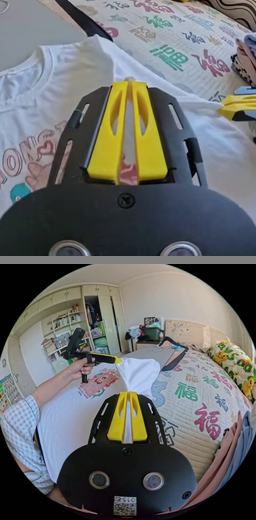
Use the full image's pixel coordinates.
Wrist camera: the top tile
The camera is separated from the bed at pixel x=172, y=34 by 50.7 centimeters.
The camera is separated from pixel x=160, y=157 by 7.4 centimeters.
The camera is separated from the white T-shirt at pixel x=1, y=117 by 24.8 centimeters.
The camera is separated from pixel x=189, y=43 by 49.0 centimeters.
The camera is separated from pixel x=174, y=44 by 47.6 centimeters.
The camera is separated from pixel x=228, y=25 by 72.4 centimeters.
